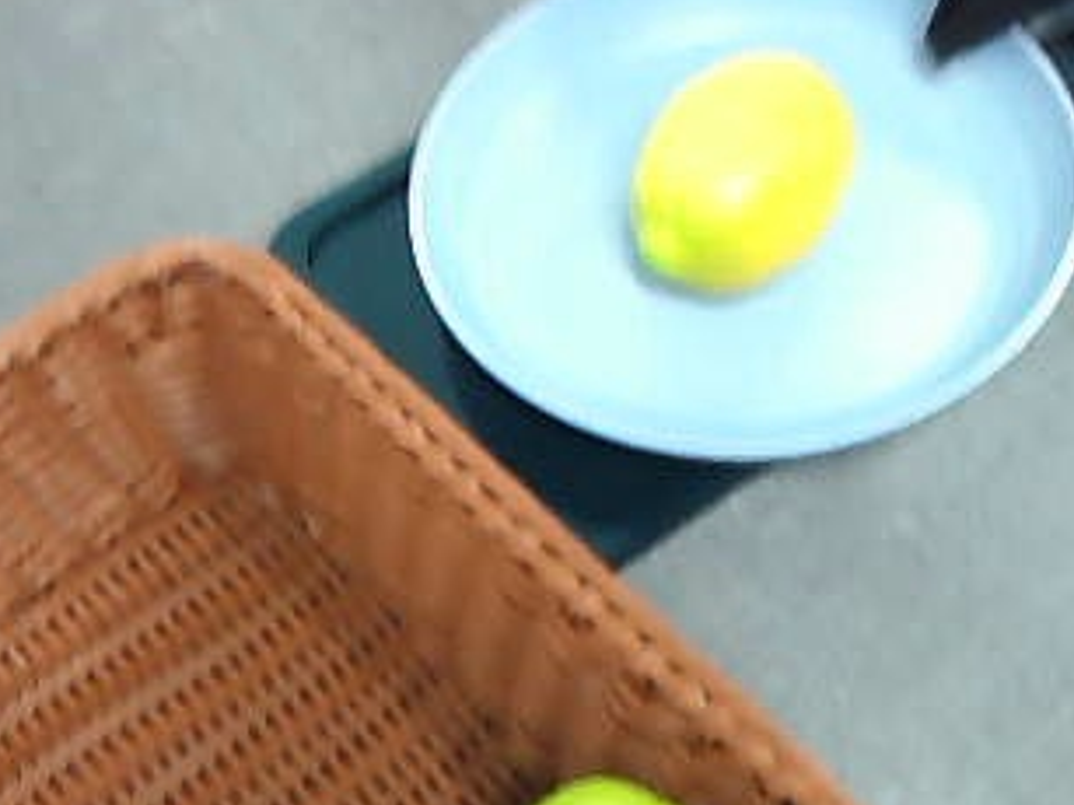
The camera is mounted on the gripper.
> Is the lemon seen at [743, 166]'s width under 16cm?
Yes
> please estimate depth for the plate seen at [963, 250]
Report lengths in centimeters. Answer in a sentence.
Measured from the camera, the plate seen at [963, 250] is 48.2cm away.
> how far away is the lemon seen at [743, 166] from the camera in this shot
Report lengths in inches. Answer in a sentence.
In camera coordinates, the lemon seen at [743, 166] has a depth of 17.3in.
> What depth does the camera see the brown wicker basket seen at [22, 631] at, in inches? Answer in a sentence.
The z-distance from the camera to the brown wicker basket seen at [22, 631] is 16.9in.
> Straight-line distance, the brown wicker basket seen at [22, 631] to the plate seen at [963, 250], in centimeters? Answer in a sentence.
In the real scene, the brown wicker basket seen at [22, 631] and the plate seen at [963, 250] are separated by 29.1cm, point to point.
